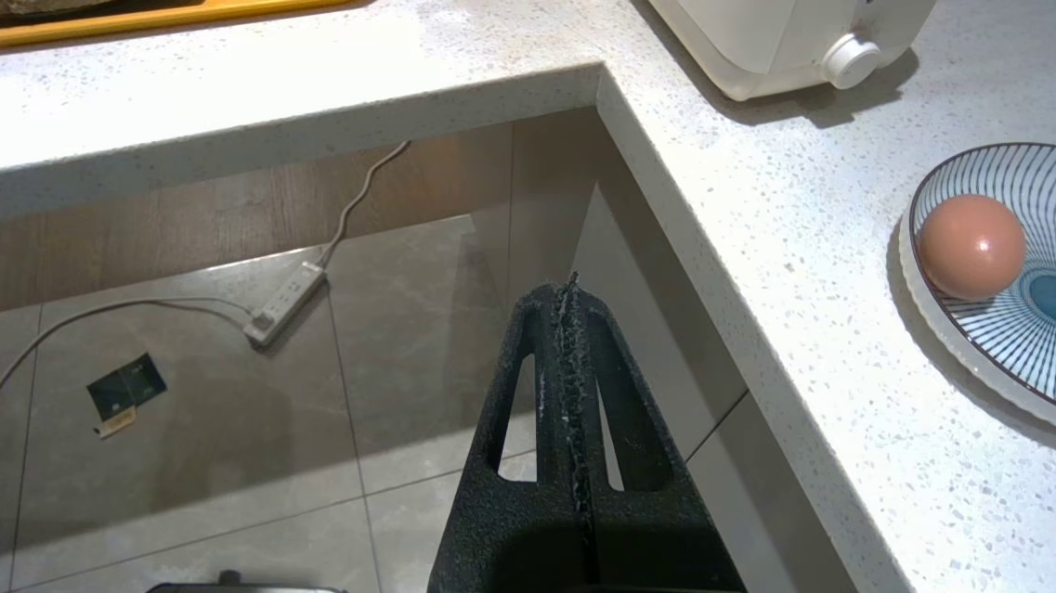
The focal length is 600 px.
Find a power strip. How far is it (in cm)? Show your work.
Position in the image: (273, 314)
Edge pixels: (250, 341), (315, 265)
Size in pixels = √((315 - 250)² + (341 - 265)²) = 100 px
True size ≈ 21.7 cm
Depth = focal length × true size / size in pixels = 600 × 21.7 / 100 = 130.2 cm
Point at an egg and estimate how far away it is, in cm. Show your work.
Position in the image: (971, 233)
Edge pixels: (943, 202), (1000, 291)
Size in pixels = √((1000 - 943)² + (291 - 202)²) = 106 px
True size ≈ 5.0 cm
Depth = focal length × true size / size in pixels = 600 × 5.0 / 106 = 28.3 cm
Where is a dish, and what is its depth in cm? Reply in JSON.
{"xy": [1016, 335], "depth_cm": 30.1}
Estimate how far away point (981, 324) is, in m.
0.304
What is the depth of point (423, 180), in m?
1.480
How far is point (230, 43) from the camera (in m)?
0.412
